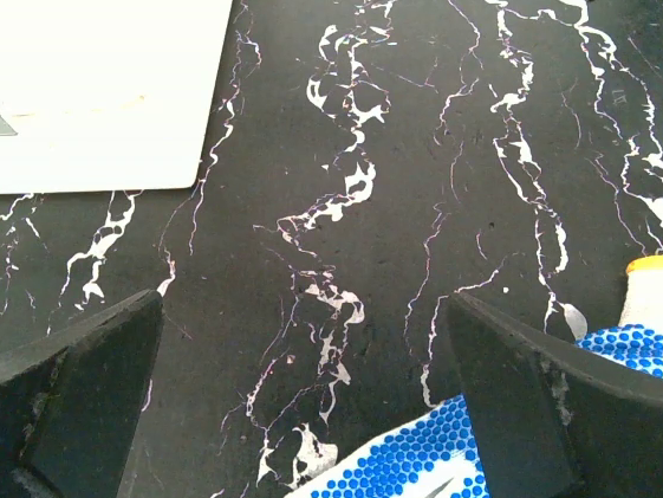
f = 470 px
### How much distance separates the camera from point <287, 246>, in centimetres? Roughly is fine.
24 centimetres, roughly.

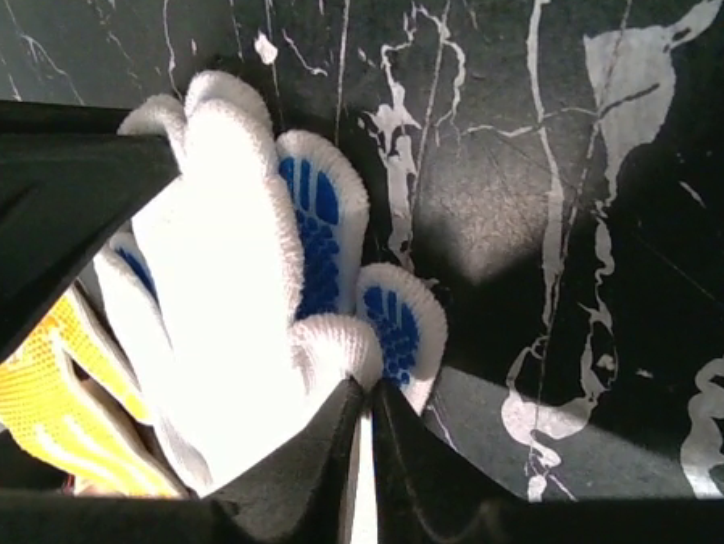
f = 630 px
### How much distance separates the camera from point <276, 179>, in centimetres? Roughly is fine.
14 centimetres, roughly.

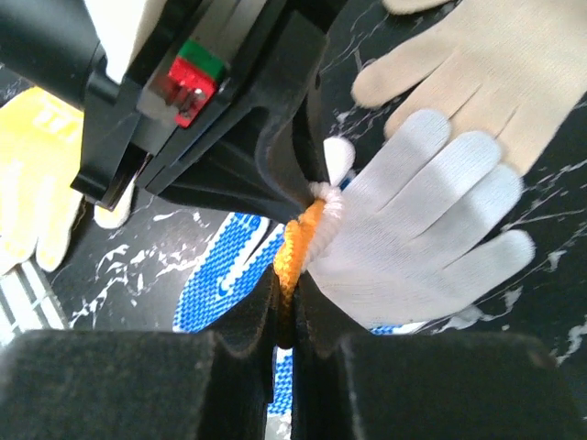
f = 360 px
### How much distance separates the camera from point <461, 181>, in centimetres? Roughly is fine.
22 centimetres, roughly.

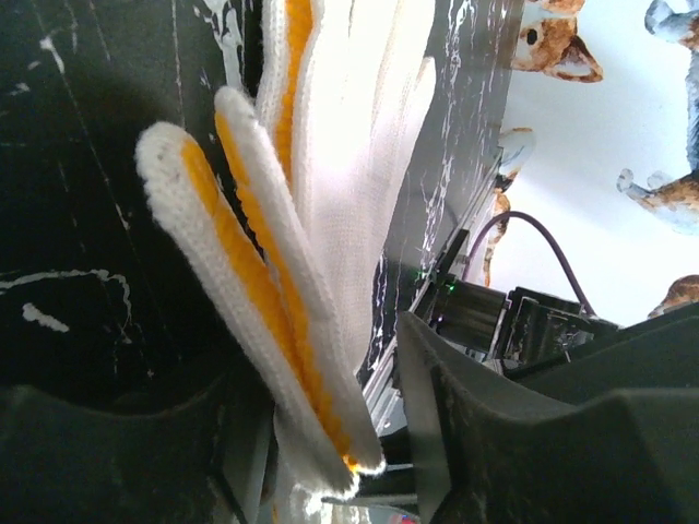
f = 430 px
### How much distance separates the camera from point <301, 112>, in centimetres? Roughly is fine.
11 centimetres, roughly.

